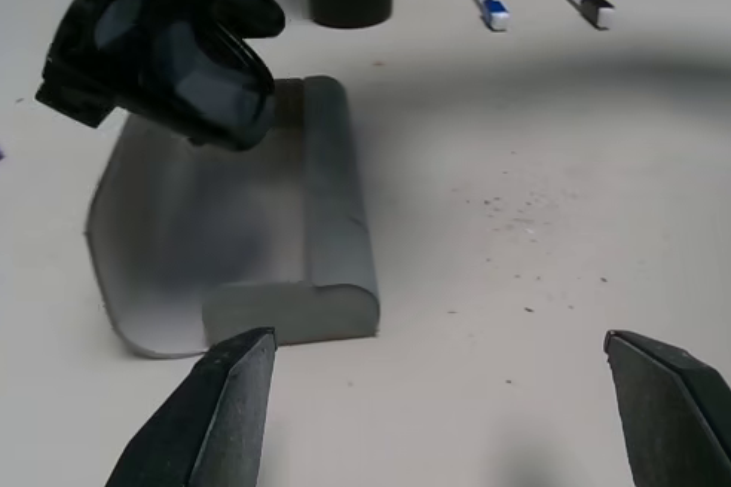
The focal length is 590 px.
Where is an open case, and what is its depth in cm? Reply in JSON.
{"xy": [229, 242], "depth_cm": 23.0}
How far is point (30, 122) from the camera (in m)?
0.311
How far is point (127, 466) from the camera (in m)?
0.077
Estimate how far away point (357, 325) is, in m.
0.192
